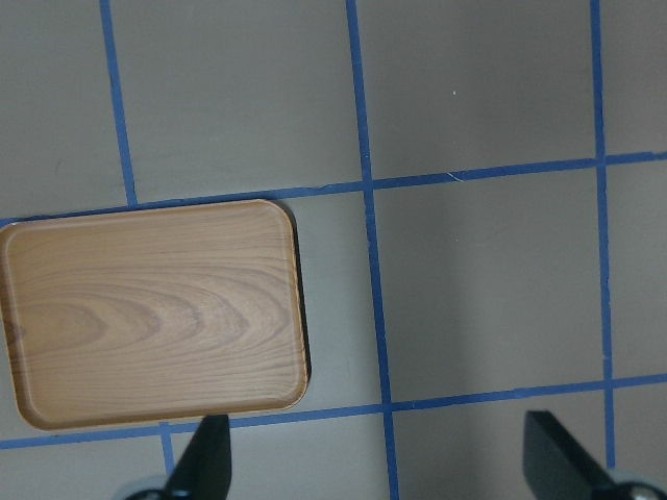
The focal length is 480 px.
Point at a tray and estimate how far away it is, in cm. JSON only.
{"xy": [149, 315], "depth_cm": 51.1}
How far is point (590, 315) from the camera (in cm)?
51.8
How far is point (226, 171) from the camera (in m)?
0.496
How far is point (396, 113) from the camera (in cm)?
49.2
